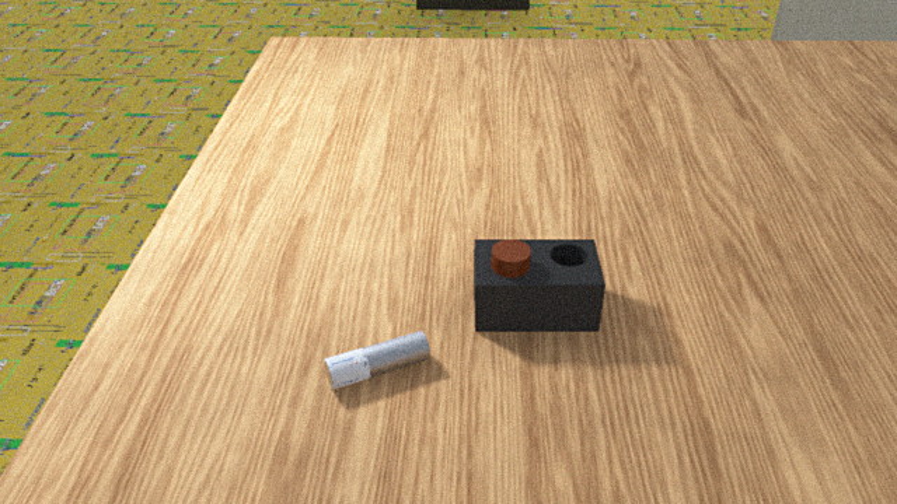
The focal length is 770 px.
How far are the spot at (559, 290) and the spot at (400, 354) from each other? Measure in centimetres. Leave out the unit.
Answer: 12
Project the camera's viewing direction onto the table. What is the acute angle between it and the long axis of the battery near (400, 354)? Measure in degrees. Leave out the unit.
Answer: 67
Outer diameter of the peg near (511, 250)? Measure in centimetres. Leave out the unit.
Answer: 3
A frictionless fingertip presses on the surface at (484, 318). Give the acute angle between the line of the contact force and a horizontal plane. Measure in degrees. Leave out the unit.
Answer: 0
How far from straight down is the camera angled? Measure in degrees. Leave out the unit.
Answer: 53
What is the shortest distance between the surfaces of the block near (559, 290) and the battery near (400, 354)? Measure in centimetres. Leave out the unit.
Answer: 4
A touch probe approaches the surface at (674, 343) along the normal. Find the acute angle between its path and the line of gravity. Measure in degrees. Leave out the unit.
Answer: 0
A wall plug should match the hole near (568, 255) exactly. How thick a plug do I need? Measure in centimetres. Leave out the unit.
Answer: 3
